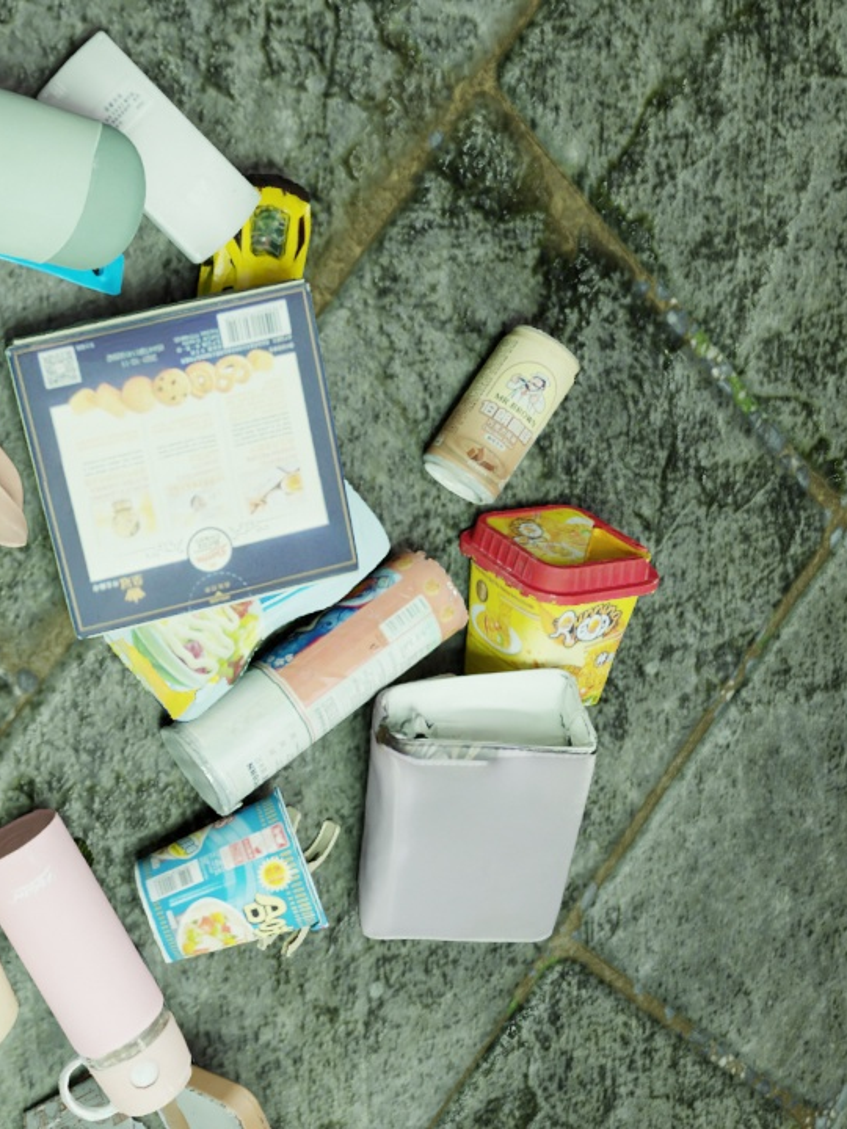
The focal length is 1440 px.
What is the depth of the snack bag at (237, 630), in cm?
93.3
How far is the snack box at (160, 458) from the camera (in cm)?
86.2
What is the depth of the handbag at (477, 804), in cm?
100.2
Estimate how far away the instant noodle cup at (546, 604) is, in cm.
102.9
